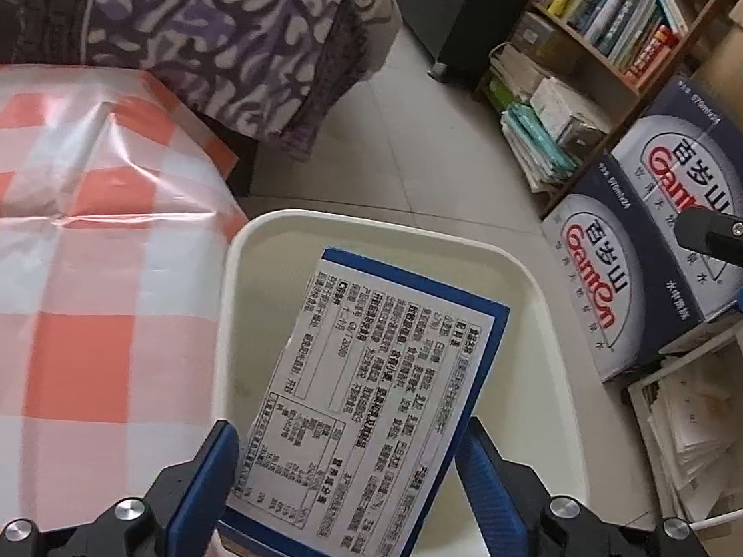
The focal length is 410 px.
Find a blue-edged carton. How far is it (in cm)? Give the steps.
Location: (375, 410)
Opposite edges: (265, 392), (450, 465)
Size in pixels = sqrt((450 - 265)**2 + (465 - 392)**2) = 199 px
Physical size ~ 5.3 cm
Distance from the camera = focal length * physical size / size in pixels = 410 * 5.3 / 199 = 10.9 cm
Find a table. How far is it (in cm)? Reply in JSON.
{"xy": [22, 283], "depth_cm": 17.5}
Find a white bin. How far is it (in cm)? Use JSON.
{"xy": [541, 351], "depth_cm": 27.3}
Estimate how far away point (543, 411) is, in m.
0.262
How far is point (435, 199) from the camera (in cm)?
72.8
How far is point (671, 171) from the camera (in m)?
0.481
